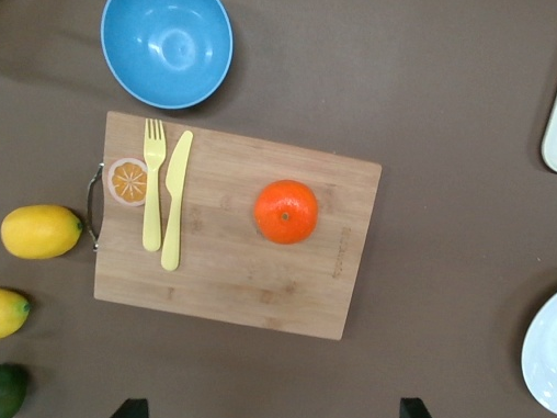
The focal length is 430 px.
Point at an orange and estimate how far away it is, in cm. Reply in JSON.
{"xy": [285, 211], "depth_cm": 46.6}
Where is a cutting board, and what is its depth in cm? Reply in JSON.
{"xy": [235, 277], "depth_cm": 54.9}
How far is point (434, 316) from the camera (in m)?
0.582
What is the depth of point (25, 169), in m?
0.517
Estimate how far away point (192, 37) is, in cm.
47.3
